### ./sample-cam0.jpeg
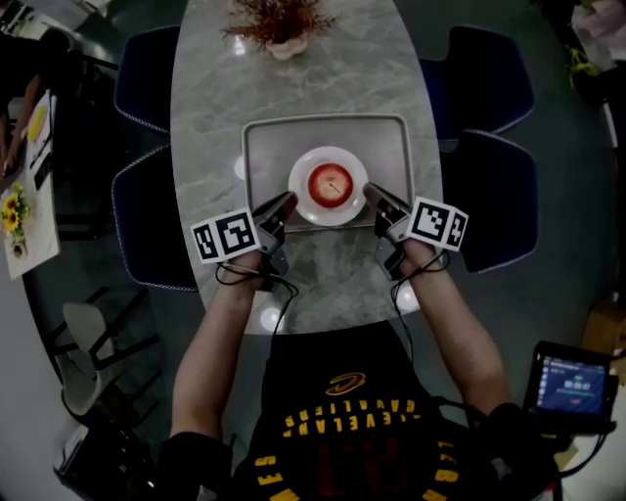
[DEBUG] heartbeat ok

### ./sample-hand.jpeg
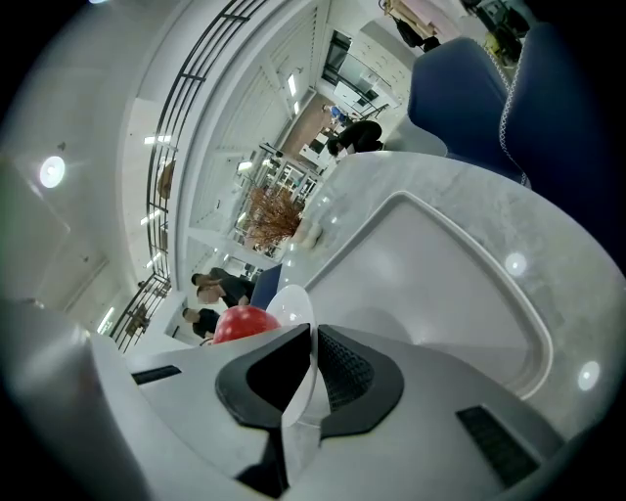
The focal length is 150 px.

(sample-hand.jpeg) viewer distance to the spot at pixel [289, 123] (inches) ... 192.2
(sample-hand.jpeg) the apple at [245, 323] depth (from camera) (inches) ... 5.1
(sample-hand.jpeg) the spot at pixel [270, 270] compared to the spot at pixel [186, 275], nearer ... spot at pixel [270, 270]
